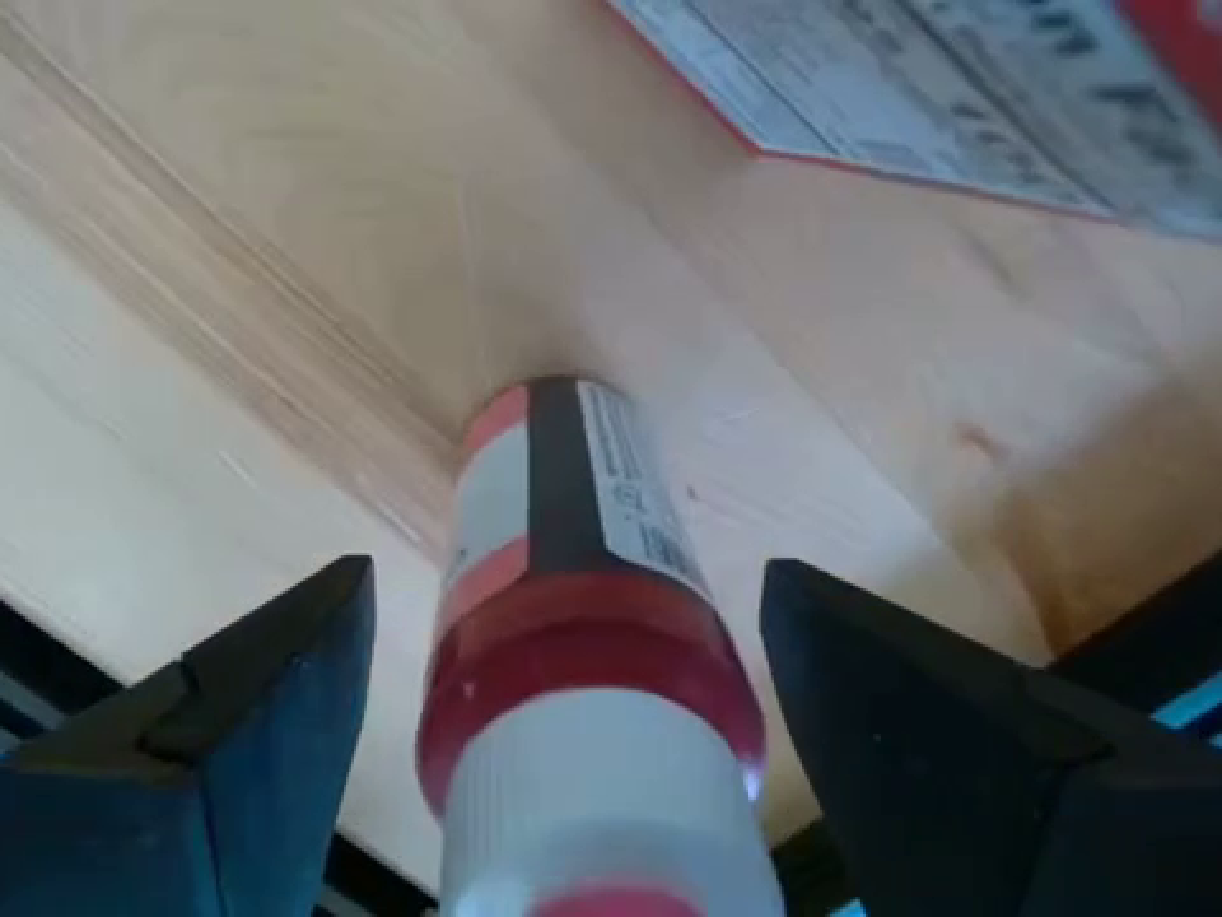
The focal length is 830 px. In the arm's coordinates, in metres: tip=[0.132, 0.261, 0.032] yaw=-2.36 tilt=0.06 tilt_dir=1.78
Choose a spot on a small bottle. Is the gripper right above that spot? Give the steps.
Small bottle: at (571, 635)
Spot straight below the gripper: (566, 458)
Error right in the picture ≈ -0.004 m
Error up in the picture ≈ 0.016 m, after correcting for the viewing angle (in raw pixels, the point is below the landing spot)
Picture right, in the arm's axes = (cos(yaw), sin(yaw)) = (cos(-2.36), sin(-2.36)) = (-0.710, -0.704)
Picture up, in the arm's axes = (-sin(yaw), cos(yaw)) = (0.704, -0.710)
Move = error right × picture right + error up × picture up = -0.004 × (-0.710, -0.704) + 0.016 × (0.704, -0.710) = (0.014, -0.009) m
Target = tip + move = (0.132, 0.261) + (0.014, -0.009) = (0.146, 0.252) m
Distance to move = √(0.014² + (-0.009)²) = 0.017 m
Lined up (within 0.02 m)? 0.017 < 0.02, so yes
